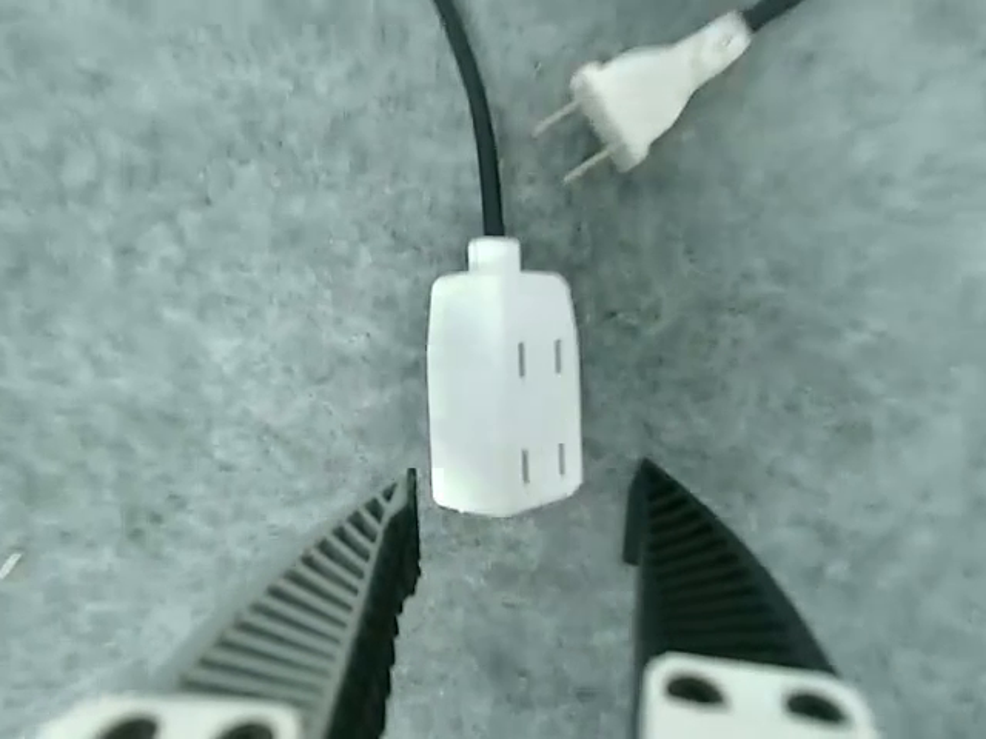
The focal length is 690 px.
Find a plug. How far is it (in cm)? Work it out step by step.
Pixel: (632, 99)
Opposite edges: (613, 60), (675, 119)
Span in the image = √((675 − 613)² + (119 − 60)²) = 86 px
Physical span ≈ 1.8 cm
Depth = focal length × physical span ÷ span in the image = 690 × 1.8 ÷ 86 = 14.4 cm
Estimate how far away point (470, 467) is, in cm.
13.4
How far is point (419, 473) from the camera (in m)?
0.164
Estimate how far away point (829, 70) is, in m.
0.165
